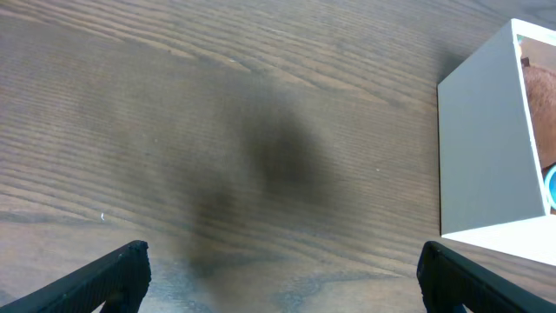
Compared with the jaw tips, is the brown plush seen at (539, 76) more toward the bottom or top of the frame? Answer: top
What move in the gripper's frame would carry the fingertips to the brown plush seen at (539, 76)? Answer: right by 0.232 m, up by 0.027 m, forward by 0.185 m
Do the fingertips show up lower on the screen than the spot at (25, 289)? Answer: no
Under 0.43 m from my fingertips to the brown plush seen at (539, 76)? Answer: yes
